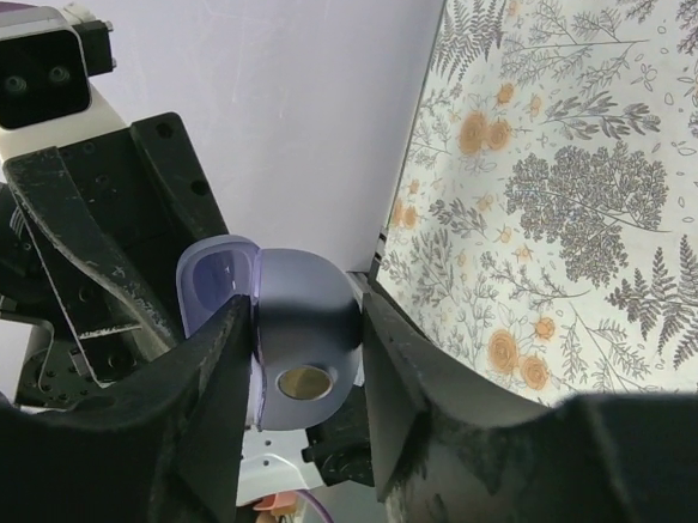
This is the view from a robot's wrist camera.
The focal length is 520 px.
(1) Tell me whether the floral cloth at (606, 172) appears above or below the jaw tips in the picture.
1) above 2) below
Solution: 1
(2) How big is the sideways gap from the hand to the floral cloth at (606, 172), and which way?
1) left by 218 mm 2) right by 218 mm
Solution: 2
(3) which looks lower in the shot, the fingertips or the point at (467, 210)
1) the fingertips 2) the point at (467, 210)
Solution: 1
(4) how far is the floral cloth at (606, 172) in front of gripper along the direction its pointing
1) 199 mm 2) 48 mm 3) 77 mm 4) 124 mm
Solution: 1
